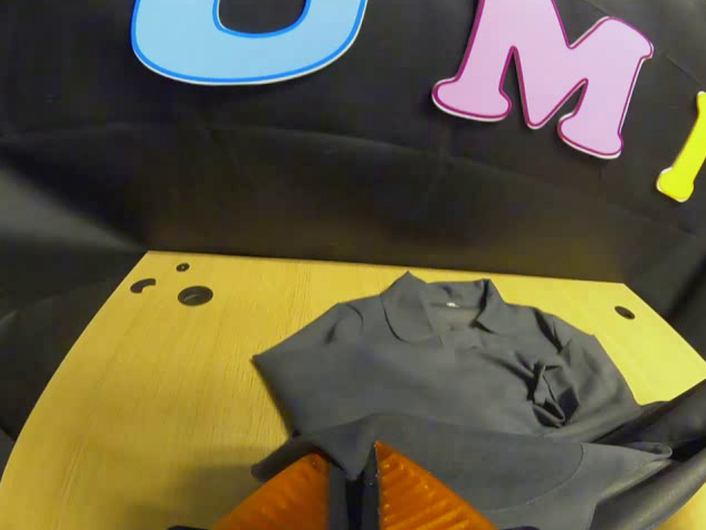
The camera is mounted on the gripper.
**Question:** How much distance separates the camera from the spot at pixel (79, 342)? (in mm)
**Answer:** It's roughly 362 mm from the lens.

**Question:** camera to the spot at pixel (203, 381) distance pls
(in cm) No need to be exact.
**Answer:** Roughly 35 cm.

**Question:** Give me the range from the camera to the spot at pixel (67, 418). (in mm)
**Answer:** 255 mm or so.

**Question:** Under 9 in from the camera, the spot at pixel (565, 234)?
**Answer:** No

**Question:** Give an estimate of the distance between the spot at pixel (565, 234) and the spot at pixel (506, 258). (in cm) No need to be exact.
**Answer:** It's about 13 cm.

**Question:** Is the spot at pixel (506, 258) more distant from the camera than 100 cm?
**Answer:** No

